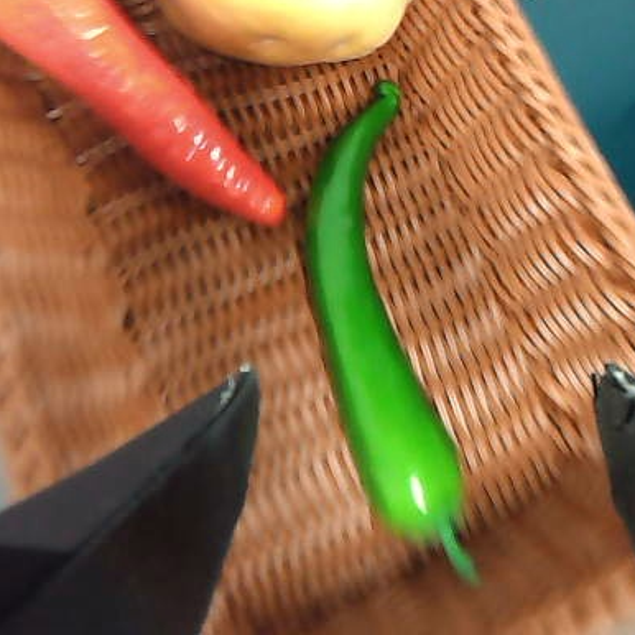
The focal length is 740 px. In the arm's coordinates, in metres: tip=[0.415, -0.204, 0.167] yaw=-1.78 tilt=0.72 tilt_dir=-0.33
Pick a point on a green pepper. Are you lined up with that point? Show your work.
Green pepper: pixel (370, 357)
Going straight down, the gripper lands at: (394, 445)
Error right in the image ≈ -0.008 m
Error up in the image ≈ 0.027 m
Image right, in the arm's axes = (cos(yaw), sin(yaw)) = (cos(-1.78), sin(-1.78)) = (-0.208, -0.978)
Image up, in the arm's axes = (-sin(yaw), cos(yaw)) = (0.978, -0.208)
Move = error right · image right + error up · image up = -0.008 · (-0.208, -0.978) + 0.027 · (0.978, -0.208) = (0.028, 0.002) m
New position = tip + move = (0.415, -0.204) + (0.028, 0.002) = (0.443, -0.202) m
Length of the move = √(0.028² + 0.002²) = 0.028 m
Lined up (within 0.02 m)? 0.028 ≥ 0.02, so no
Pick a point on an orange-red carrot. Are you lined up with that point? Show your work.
Orange-red carrot: pixel (91, 43)
Going straight down, the gripper lands at: (394, 445)
Error right in the image ≈ -0.098 m
Error up in the image ≈ 0.119 m
Image right, in the arm's axes = (cos(yaw), sin(yaw)) = (cos(-1.78), sin(-1.78)) = (-0.208, -0.978)
Image up, in the arm's axes = (-sin(yaw), cos(yaw)) = (0.978, -0.208)
Move = error right · image right + error up · image up = -0.098 · (-0.208, -0.978) + 0.119 · (0.978, -0.208) = (0.137, 0.071) m
New position = tip + move = (0.415, -0.204) + (0.137, 0.071) = (0.552, -0.133) m
Length of the move = √(0.137² + 0.071²) = 0.154 m
Lined up (within 0.02 m)? 0.154 ≥ 0.02, so no
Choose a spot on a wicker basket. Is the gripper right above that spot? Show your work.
Wicker basket: pixel (550, 224)
Going straight down, the gripper lands at: (394, 445)
Error right in the image ≈ 0.053 m
Error up in the image ≈ 0.075 m
Image right, in the arm's axes = (cos(yaw), sin(yaw)) = (cos(-1.78), sin(-1.78)) = (-0.208, -0.978)
Image up, in the arm's axes = (-sin(yaw), cos(yaw)) = (0.978, -0.208)
Move = error right · image right + error up · image up = 0.053 · (-0.208, -0.978) + 0.075 · (0.978, -0.208) = (0.062, -0.067) m
New position = tip + move = (0.415, -0.204) + (0.062, -0.067) = (0.477, -0.271) m
Length of the move = √(0.062² + (-0.067)²) = 0.091 m
Lined up (within 0.02 m)? 0.091 ≥ 0.02, so no
